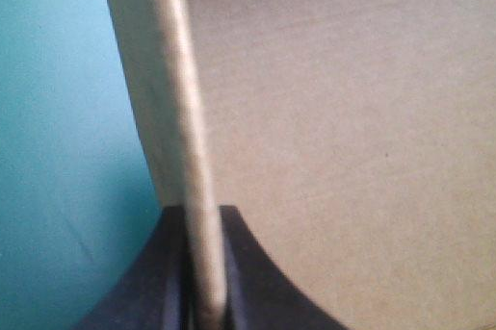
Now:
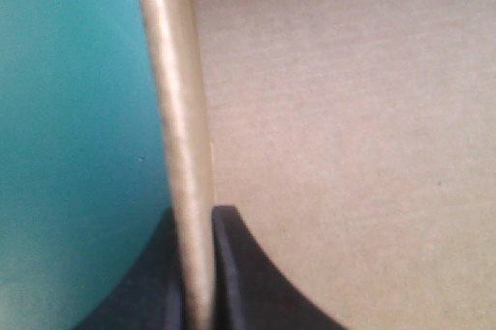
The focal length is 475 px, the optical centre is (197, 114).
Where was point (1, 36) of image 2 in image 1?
out of view
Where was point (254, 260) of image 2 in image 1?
on the gripper
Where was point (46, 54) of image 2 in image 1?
out of view
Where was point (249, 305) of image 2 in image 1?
on the gripper
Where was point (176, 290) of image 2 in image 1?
on the gripper
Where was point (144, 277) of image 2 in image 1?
on the gripper
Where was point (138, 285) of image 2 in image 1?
on the gripper
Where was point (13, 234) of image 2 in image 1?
out of view
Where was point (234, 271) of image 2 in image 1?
on the gripper
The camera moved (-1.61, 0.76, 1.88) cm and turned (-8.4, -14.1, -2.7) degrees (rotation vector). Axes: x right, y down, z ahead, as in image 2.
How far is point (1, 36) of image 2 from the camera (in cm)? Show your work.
In image 1: out of view, so can't triangulate
Estimated depth ≈ 25.4 cm
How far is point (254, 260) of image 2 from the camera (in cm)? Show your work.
In image 1: it moves with the camera, so can't triangulate
Estimated depth ≈ 8.8 cm
